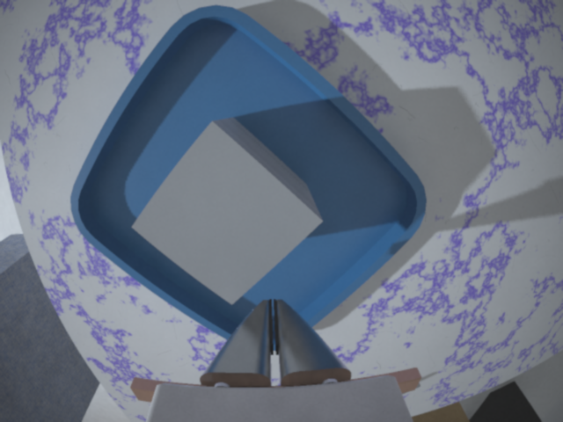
Quick one: depth of the tray located at (288, 125)? -> 14.6cm
How much extra depth does the spot at (521, 352) have over the spot at (450, 255)? -> 6.5cm
is the camera less than 20cm away from the cube located at (229, 210)
Answer yes or no. -> yes
Can you tell if the spot at (238, 69) is closer to the camera than the spot at (157, 258)? Answer yes or no. -> yes
Tell me which of the spot at (2, 172) and the spot at (130, 25) sits nearer to the lens. -> the spot at (130, 25)
Give the depth of the spot at (313, 192) relative to the camera. -> 15.9cm
